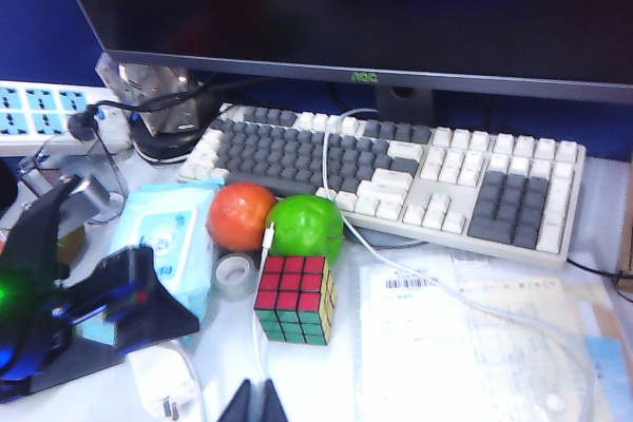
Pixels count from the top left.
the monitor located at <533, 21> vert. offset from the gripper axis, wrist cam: up: 1.4 centimetres
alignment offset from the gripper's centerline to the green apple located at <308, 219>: right: 0.9 centimetres, down: 17.0 centimetres
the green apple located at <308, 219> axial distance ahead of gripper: 31.3 centimetres
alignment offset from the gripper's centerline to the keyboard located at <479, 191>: right: 17.7 centimetres, down: 15.9 centimetres
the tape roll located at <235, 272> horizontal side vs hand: left
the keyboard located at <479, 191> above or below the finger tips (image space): above
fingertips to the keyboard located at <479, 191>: 42.4 centimetres
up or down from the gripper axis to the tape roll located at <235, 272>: down
